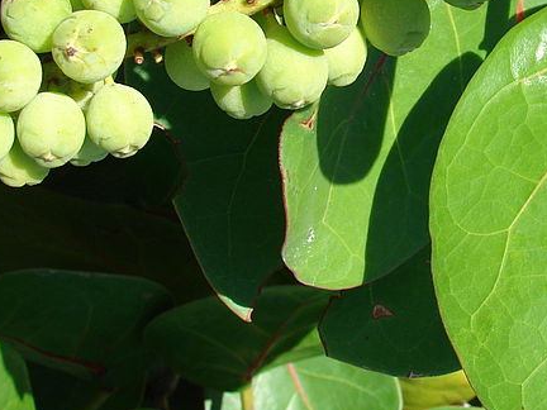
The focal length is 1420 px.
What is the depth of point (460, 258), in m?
0.328
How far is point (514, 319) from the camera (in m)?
0.326
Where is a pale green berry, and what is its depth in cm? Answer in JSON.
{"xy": [395, 17], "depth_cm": 30.7}
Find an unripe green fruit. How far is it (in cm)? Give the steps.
Position in the image: (293, 71)
Edges: (274, 27), (305, 105)
Size in the image = √((305 - 274)² + (105 - 27)²) = 84 px
True size ≈ 1.8 cm
Distance from the camera = focal length × true size / size in the image = 1420 × 1.8 / 84 = 30.4 cm
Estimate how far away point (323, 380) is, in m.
0.535
